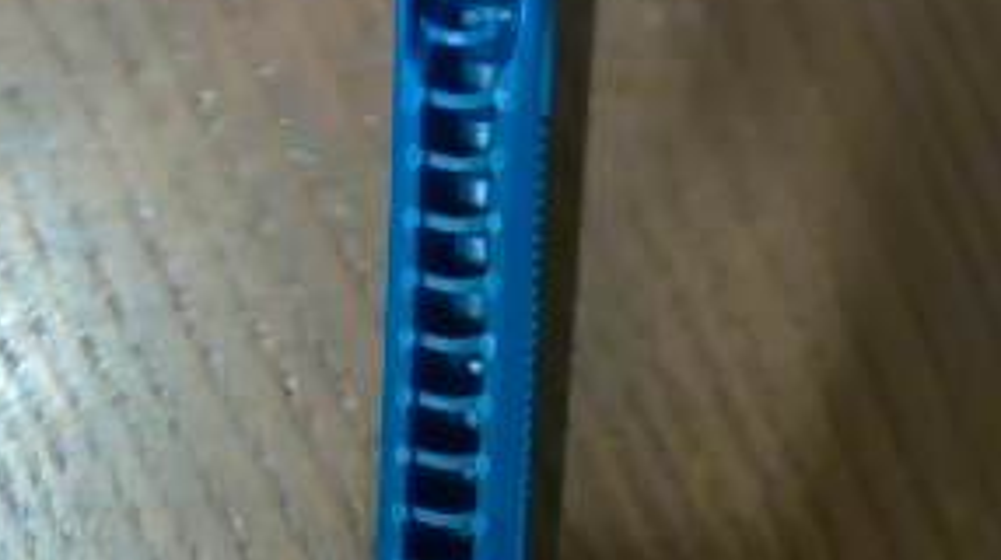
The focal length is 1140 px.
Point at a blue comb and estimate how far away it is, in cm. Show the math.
Pixel: (474, 78)
Endpoints: (384, 396), (535, 402)
Apparent span = √((535 − 384)² + (402 − 396)²) = 151 px
Real span ≈ 1.2 cm
Distance = focal length × real span / apparent span = 1140 × 1.2 / 151 = 9.1 cm
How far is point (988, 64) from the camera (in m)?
0.09
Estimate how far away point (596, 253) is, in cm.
9.5
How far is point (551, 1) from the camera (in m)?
0.09
